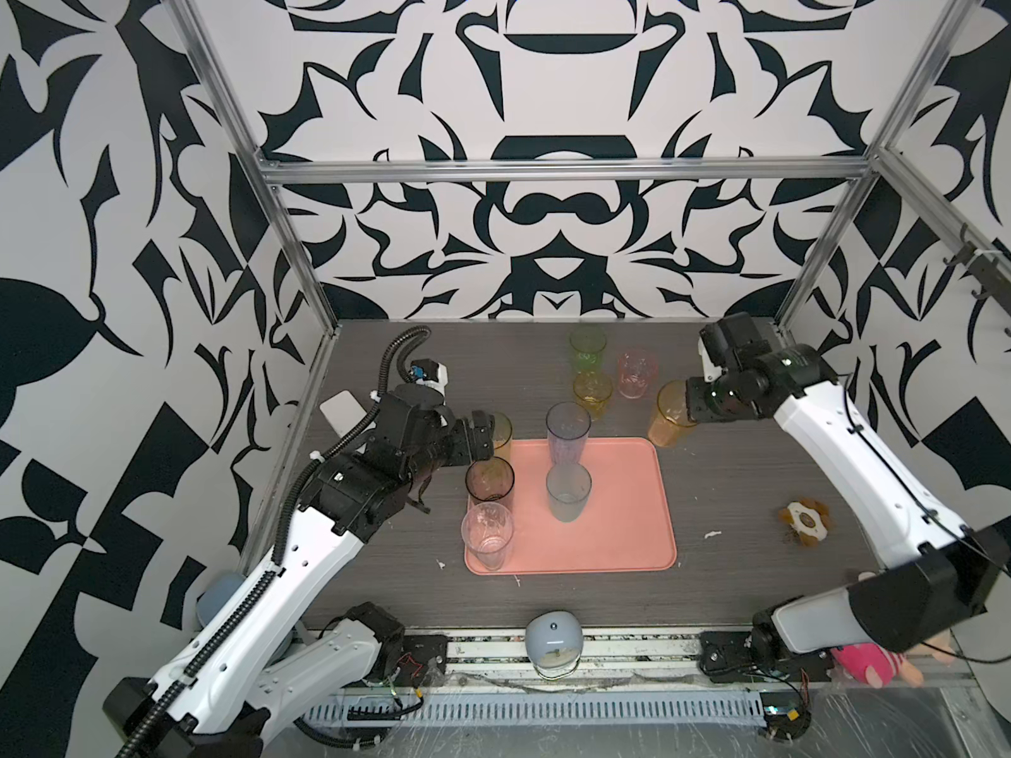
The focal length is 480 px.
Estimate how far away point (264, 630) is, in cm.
41.2
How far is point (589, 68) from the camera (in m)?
0.83
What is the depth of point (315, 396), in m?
1.13
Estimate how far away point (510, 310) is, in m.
1.26
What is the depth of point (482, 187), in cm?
101.4
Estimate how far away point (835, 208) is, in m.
1.04
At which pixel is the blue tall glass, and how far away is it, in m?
(568, 429), 0.869 m
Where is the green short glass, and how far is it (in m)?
(588, 342), 1.077 m
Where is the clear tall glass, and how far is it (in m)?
(488, 527), 0.828 m
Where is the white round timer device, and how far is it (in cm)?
(555, 638), 69.8 cm
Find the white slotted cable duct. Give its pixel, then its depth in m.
(593, 706), 0.717 m
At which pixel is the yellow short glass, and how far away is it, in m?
(585, 390), 1.020 m
